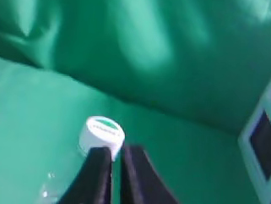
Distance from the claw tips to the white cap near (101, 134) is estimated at 18 cm.
